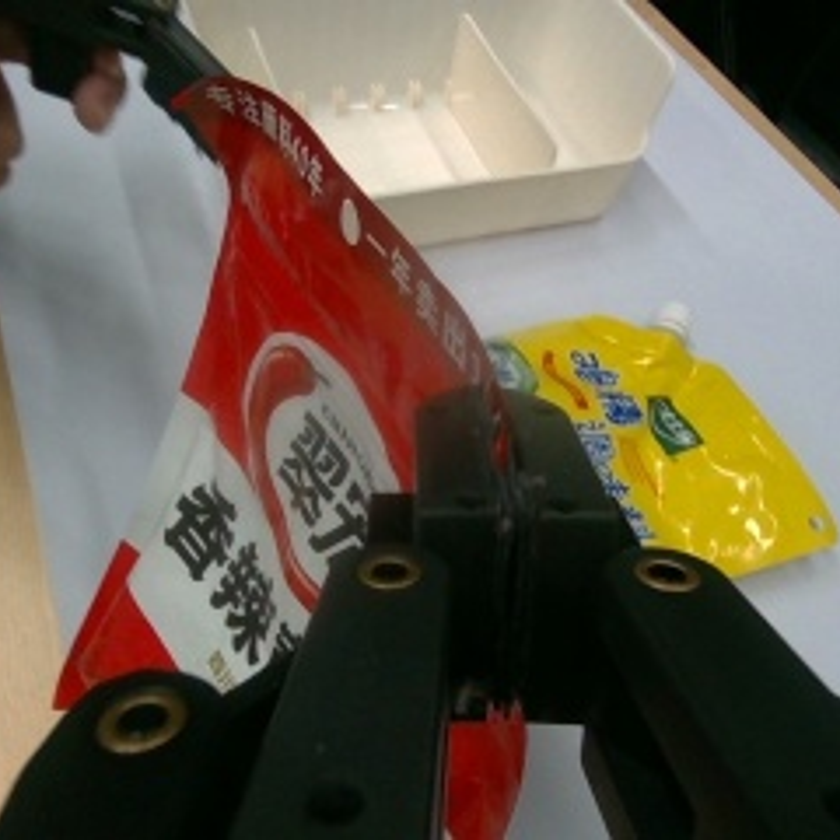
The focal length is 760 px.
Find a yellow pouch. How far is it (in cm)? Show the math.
Location: (705, 481)
Edge pixels: (573, 319), (759, 568)
Span in pixels = sqrt((759 - 573)^2 + (568 - 319)^2) = 311 px
Actual span ≈ 14.8 cm
Depth = focal length * actual span / span in pixels = 760 * 14.8 / 311 = 36.2 cm
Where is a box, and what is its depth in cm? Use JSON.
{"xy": [477, 103], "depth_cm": 45.3}
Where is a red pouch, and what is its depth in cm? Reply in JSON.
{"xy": [341, 341], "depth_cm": 15.6}
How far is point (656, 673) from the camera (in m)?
0.062
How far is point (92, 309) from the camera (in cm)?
36.3
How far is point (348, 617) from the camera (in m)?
0.067
